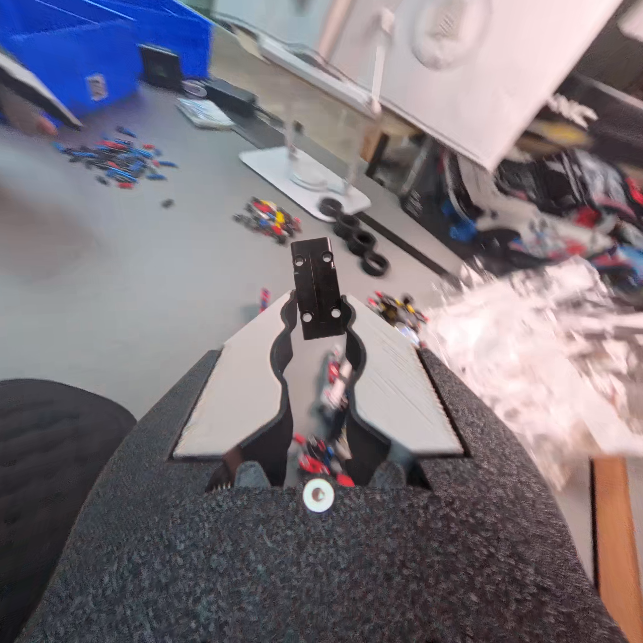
Seen from the camera, of the spot at pixel [13, 455] and the spot at pixel [590, 376] the further one is the spot at pixel [590, 376].
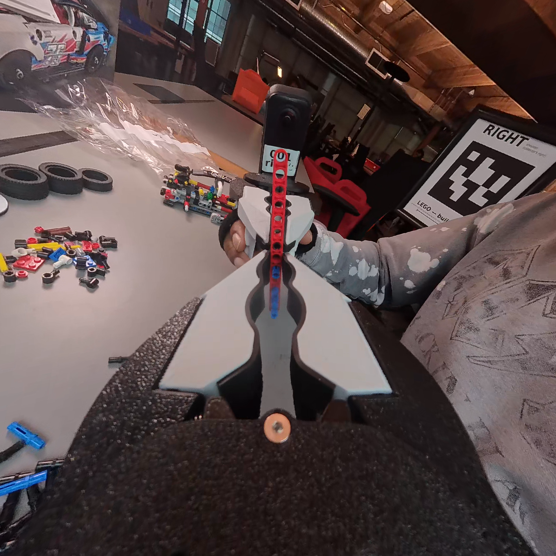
Seen from the camera, of the spot at pixel [284, 336] and the spot at pixel [184, 361] the further one is the spot at pixel [284, 336].
